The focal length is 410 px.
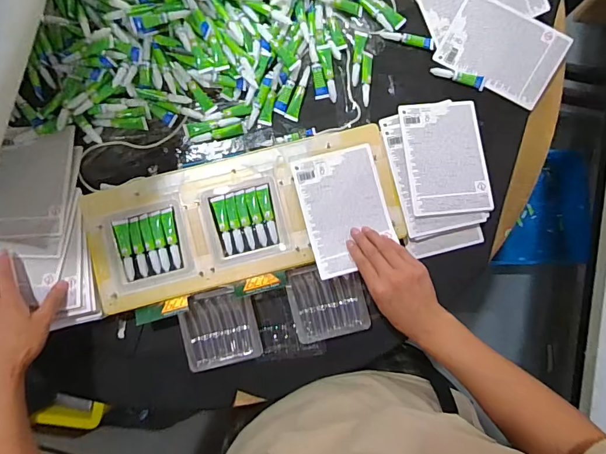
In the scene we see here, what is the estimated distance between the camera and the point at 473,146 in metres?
0.603

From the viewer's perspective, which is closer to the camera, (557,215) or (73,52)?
(73,52)

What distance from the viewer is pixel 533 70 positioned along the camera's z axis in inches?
23.98

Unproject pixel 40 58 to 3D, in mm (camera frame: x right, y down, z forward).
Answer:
(-384, -246, 599)

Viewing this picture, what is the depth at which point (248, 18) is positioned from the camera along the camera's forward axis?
23.38 inches

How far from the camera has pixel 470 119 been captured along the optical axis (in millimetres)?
612

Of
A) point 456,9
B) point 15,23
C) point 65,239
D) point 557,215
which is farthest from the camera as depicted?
point 557,215

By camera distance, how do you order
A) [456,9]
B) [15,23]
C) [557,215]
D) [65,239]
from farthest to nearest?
1. [557,215]
2. [456,9]
3. [65,239]
4. [15,23]

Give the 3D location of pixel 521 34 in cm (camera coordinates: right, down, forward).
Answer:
(32.3, -28.5, 60.6)

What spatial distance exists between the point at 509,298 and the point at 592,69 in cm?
80.6

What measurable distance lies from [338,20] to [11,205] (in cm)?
53.6

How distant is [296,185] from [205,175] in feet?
0.419

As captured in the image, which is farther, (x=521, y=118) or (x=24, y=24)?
(x=521, y=118)

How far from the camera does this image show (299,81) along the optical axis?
0.611m

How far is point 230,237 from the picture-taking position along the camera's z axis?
564mm

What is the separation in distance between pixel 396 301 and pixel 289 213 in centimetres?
18.6

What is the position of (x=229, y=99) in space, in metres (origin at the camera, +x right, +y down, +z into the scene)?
(-0.109, -0.188, 0.604)

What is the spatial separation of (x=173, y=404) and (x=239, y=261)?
512mm

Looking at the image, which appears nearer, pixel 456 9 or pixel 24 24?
pixel 24 24

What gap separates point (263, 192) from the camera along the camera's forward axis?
569 millimetres

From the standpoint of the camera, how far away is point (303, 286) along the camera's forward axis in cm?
58.2

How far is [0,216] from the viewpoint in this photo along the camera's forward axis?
0.556 meters

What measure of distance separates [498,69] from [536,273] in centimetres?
91.3
